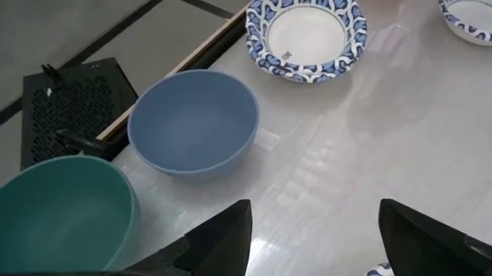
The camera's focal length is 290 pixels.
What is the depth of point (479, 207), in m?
0.381
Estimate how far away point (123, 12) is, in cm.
176.1
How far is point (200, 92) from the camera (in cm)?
39.5
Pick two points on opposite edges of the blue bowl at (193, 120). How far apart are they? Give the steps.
Actual size ≈ 14.8 cm
Edges: (132, 114), (255, 132)
Size in the image = √((255 - 132)² + (132 - 114)²) = 124 px
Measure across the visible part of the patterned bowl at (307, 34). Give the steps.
Actual size ≈ 18.6 cm
Edges: (246, 41), (365, 41)
Size in the image = 365 - 246 = 119 px
